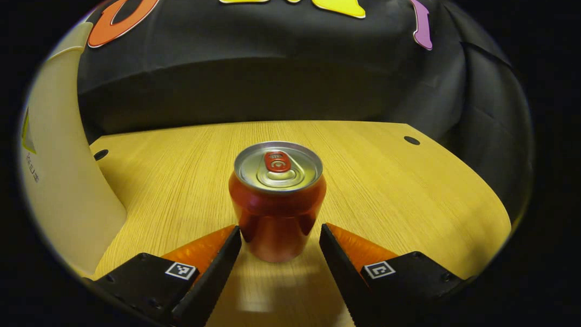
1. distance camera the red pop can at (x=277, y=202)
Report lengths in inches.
about 3.5 inches
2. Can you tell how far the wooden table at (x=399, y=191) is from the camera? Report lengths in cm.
about 23.9 centimeters
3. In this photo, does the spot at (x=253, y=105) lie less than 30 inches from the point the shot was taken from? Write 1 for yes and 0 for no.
1
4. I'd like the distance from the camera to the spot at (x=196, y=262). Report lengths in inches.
about 3.1 inches
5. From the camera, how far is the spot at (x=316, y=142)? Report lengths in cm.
about 35.8 centimeters
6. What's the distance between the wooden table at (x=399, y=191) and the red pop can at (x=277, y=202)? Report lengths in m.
about 0.239 meters
